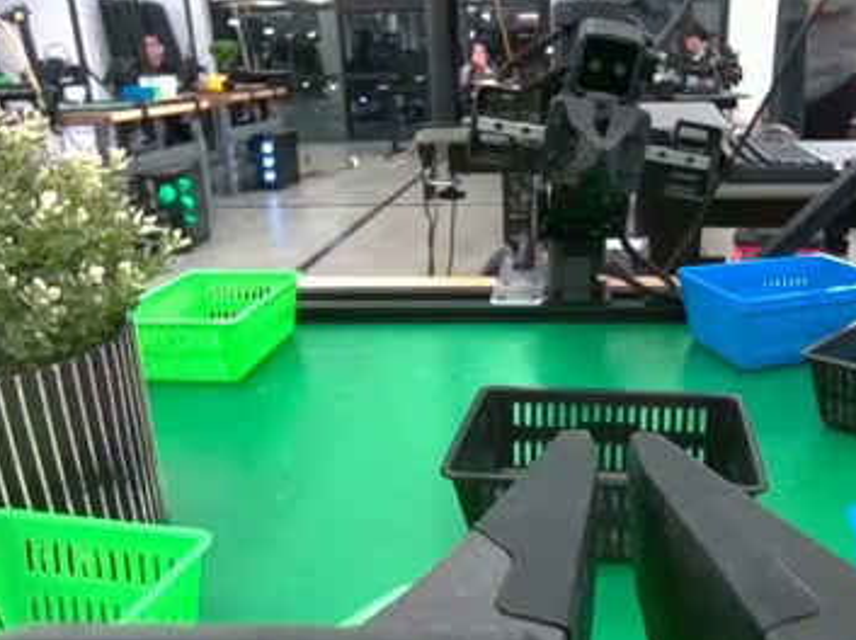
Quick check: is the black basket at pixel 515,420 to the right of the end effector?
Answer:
no
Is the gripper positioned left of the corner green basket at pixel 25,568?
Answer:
no
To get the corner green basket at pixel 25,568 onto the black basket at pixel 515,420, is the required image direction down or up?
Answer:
up
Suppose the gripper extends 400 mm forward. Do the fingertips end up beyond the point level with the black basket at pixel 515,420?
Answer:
yes
